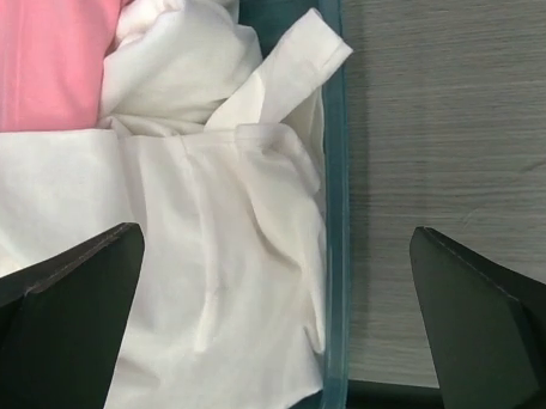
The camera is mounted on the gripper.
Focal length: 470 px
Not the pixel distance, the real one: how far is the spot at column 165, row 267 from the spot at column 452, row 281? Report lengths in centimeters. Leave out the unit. 17.9
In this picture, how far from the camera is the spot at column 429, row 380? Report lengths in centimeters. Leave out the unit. 31.4
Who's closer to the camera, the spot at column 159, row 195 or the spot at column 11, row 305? spot at column 11, row 305
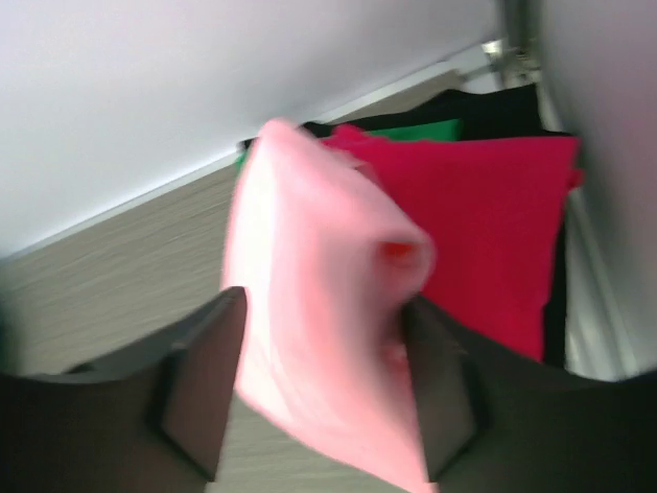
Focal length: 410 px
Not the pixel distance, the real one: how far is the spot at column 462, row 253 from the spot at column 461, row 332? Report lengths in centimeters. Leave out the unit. 16.4
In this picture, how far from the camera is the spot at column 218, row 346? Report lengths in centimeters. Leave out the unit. 10.9
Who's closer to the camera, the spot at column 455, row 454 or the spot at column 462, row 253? spot at column 455, row 454
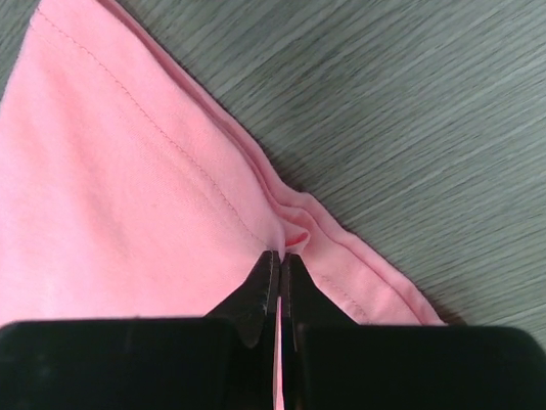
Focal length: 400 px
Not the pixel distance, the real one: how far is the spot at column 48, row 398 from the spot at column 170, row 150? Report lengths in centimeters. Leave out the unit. 12.8
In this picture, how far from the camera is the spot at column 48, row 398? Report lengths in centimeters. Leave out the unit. 3.1
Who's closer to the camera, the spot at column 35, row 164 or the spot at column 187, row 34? spot at column 187, row 34
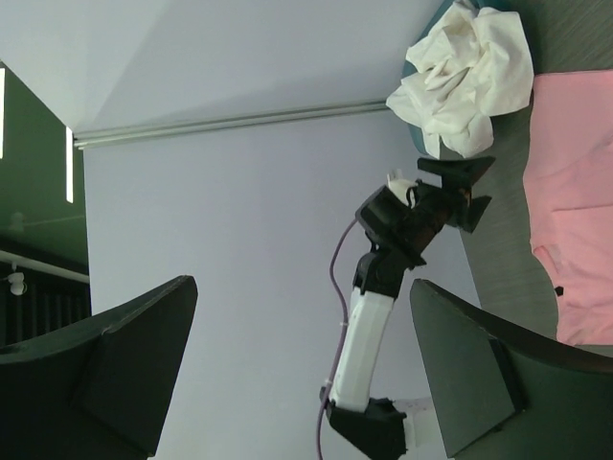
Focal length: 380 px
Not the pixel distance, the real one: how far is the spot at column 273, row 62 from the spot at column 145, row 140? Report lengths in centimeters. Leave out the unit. 39.1
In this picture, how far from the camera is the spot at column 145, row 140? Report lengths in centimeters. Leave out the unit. 95.7
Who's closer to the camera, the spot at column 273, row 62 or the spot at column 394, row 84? spot at column 273, row 62
